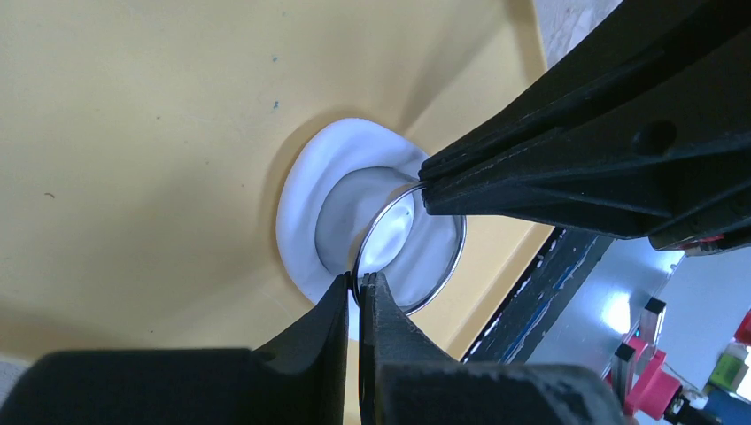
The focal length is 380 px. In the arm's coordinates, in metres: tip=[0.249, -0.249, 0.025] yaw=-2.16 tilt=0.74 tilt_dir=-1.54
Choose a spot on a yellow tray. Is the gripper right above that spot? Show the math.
Yellow tray: at (170, 96)
Spot straight below the gripper: (343, 263)
Gap right in the picture: about -0.050 m
Gap up in the picture: about 0.069 m
Picture right, in the arm's axes = (cos(yaw), sin(yaw)) = (cos(-2.16), sin(-2.16)) = (-0.556, -0.831)
Picture up, in the arm's axes = (-sin(yaw), cos(yaw)) = (0.831, -0.556)
Move = gap right * picture right + gap up * picture up = -0.050 * (-0.556, -0.831) + 0.069 * (0.831, -0.556) = (0.085, 0.003) m
Goal = tip + move = (0.249, -0.249) + (0.085, 0.003) = (0.334, -0.246) m
Length of the move = sqrt(0.085^2 + 0.003^2) = 0.085 m
Lined up (within 0.02 m)? 0.085 >= 0.02, so no
